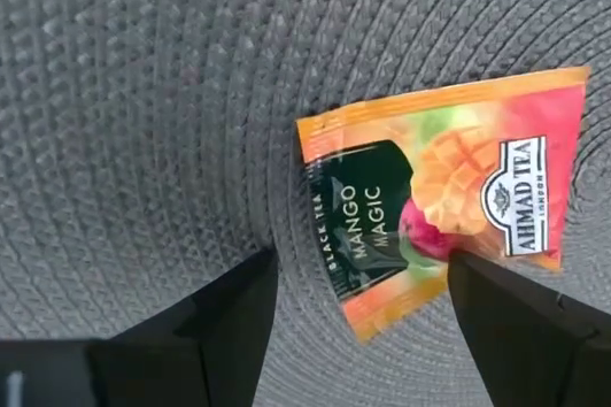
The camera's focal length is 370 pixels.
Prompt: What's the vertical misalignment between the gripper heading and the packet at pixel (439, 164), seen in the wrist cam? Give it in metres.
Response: Aligning the fingers with the packet, as seen in the wrist camera, takes a vertical move of 0.032 m up.

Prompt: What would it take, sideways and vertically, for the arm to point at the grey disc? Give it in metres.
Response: In the plane at right angles to the fingers, the tool must move to align with the grey disc by 0.051 m left and 0.051 m up.

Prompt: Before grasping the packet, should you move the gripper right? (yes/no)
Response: yes

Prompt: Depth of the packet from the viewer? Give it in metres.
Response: The depth of the packet is 0.097 m.

